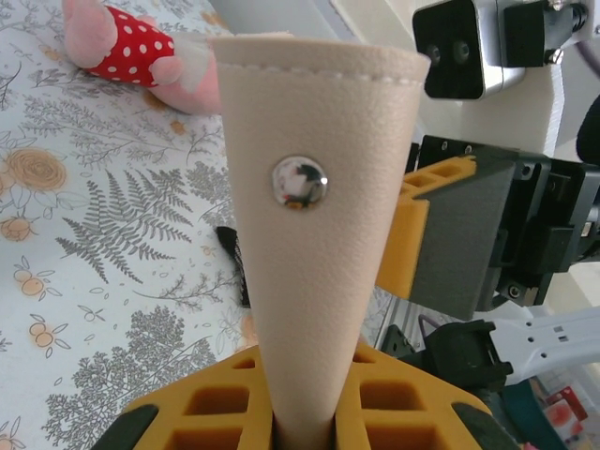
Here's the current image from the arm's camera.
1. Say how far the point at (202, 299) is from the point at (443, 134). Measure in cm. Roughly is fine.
approx. 54 centimeters
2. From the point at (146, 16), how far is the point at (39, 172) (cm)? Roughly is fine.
approx. 24 centimeters
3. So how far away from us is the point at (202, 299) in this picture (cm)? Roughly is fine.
approx. 34 centimeters
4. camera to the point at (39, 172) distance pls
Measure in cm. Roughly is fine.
approx. 29 centimeters
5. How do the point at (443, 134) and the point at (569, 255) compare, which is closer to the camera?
the point at (569, 255)
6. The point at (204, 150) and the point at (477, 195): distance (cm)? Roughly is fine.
approx. 38 centimeters
